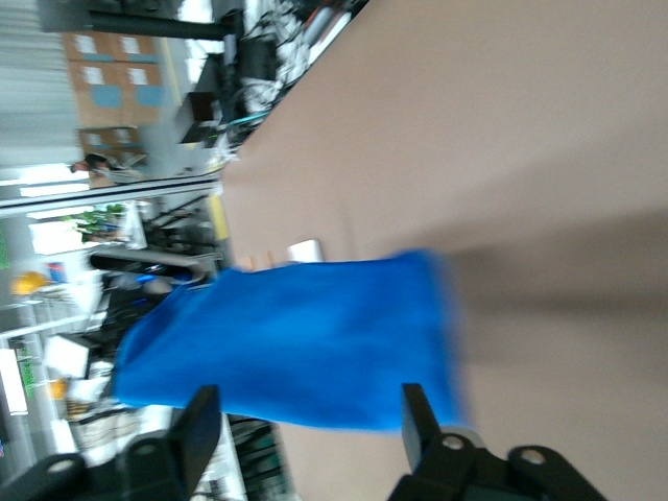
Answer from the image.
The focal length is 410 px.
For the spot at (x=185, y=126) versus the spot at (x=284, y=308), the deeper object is the spot at (x=185, y=126).
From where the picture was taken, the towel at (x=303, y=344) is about 28.5 cm away.
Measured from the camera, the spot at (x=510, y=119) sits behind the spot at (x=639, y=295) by 7.5 cm.
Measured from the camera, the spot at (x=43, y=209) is 112.2 cm away.
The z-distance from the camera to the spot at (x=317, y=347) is 28.3 cm.
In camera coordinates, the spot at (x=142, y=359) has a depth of 27.8 cm.
